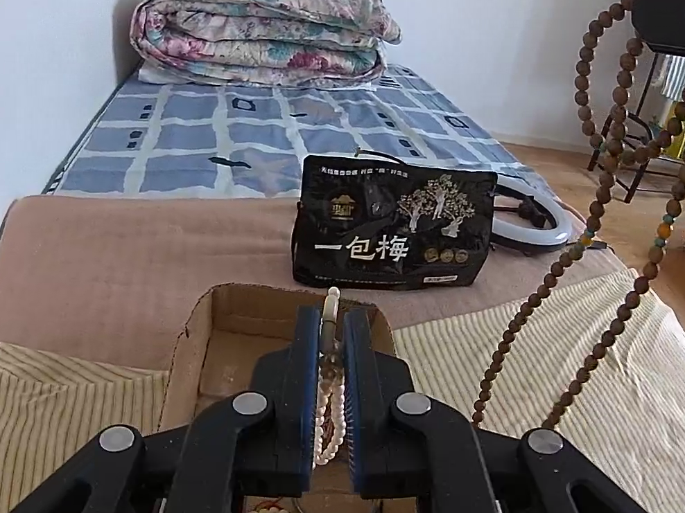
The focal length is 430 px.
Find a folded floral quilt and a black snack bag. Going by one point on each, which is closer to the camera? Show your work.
Folded floral quilt: pixel (257, 23), depth ≈ 105.1 cm
Black snack bag: pixel (388, 230), depth ≈ 48.6 cm
Comparison: 48.6 < 105.1
Closer to the camera: black snack bag
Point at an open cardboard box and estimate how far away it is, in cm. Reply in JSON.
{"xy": [195, 349], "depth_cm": 34.9}
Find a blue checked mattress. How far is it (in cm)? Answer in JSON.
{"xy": [257, 134], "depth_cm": 85.5}
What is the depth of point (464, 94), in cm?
184.5
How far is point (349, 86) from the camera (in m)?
1.232
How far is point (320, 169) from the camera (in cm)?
45.4
